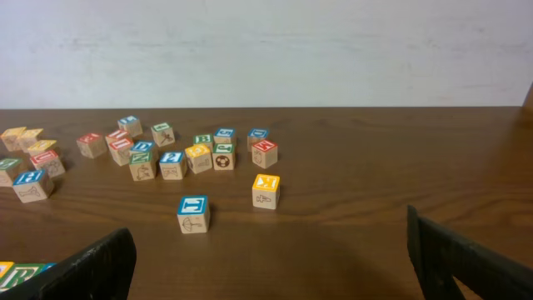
Query: sideways offset the wooden cube at 193,209 vs gripper
Result: left 0.079 metres
Query: How far off is the blue-faced cube at 32,184 from the hand's fingertips?
Result: around 0.392 metres
Query: How far forward of the tool tip is the wooden cube at 193,209, along the tool axis?
Result: around 0.173 metres
